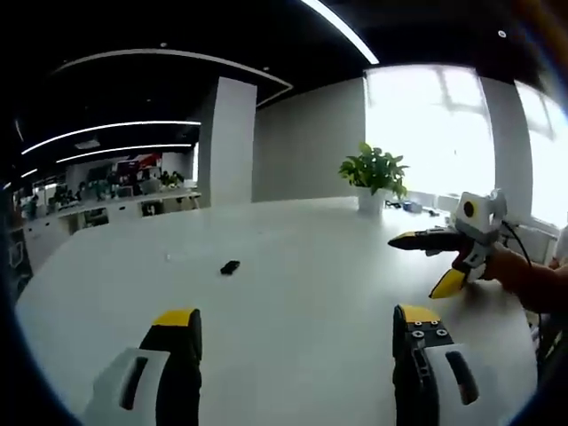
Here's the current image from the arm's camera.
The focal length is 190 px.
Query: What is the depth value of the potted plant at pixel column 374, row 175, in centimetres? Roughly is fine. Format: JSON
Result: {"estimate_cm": 80}
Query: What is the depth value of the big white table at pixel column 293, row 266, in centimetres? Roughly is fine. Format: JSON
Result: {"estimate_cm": 32}
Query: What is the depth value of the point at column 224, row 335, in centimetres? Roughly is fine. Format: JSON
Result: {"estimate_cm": 15}
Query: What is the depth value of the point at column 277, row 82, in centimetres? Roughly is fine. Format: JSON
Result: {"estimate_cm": 250}
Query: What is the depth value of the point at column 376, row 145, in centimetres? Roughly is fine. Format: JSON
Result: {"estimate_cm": 217}
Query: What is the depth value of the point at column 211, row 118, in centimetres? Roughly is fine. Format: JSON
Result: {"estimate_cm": 216}
